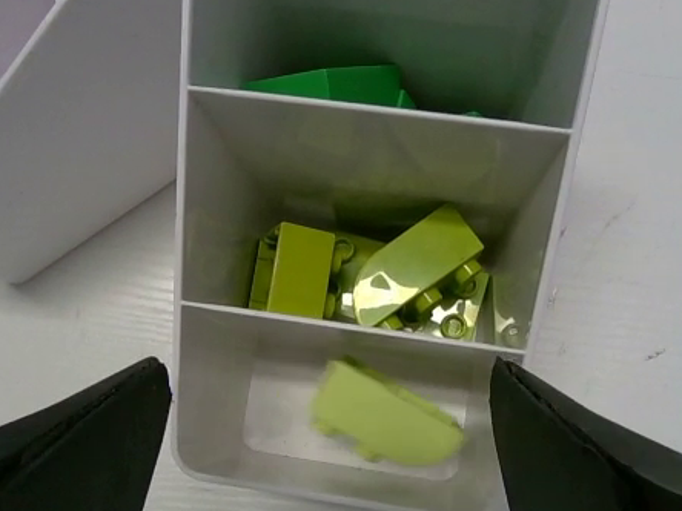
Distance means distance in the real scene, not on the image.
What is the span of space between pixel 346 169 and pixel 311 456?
0.118m

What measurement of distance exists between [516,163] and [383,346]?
0.210ft

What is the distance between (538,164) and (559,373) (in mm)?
113

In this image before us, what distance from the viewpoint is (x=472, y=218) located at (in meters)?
0.204

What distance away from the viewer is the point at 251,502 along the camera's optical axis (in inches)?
9.20

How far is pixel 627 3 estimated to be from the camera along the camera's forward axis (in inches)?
10.75

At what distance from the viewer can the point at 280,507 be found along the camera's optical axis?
0.232m

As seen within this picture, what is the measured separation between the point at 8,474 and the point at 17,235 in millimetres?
172

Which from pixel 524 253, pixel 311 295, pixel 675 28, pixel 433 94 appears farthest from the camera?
pixel 675 28

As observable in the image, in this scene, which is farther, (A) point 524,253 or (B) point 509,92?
(B) point 509,92

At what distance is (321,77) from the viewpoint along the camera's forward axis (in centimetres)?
17.3

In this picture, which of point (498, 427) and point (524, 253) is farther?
point (524, 253)

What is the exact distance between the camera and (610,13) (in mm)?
273

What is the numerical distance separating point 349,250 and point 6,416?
6.49 inches

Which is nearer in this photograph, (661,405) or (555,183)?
(555,183)

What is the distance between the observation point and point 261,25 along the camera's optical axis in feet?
0.612

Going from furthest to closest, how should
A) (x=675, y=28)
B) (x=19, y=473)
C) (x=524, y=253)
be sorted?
(x=675, y=28), (x=524, y=253), (x=19, y=473)

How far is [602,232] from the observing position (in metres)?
0.249

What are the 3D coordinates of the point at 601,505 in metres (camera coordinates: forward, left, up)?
(0.081, -0.037, -0.035)

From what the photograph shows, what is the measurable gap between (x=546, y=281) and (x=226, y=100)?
9.0cm

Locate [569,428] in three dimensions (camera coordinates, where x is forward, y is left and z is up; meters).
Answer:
(0.097, -0.038, -0.029)

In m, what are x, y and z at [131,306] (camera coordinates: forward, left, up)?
(0.257, 0.089, -0.022)

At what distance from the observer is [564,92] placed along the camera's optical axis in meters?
0.153
